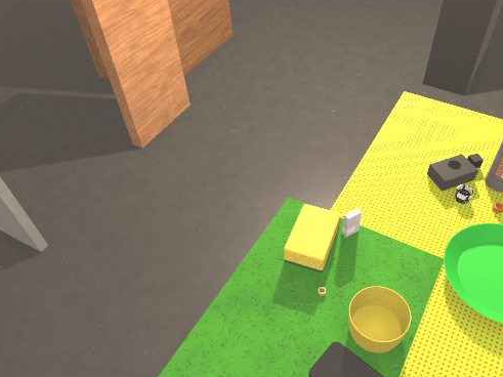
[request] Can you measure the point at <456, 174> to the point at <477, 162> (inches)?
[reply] 2.9 inches
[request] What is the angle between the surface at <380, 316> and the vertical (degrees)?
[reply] 90°
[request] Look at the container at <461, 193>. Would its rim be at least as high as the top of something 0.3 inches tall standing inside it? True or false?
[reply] true
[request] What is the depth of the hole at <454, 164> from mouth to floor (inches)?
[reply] 0.5 inches
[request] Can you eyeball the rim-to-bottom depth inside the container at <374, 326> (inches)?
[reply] 1.9 inches
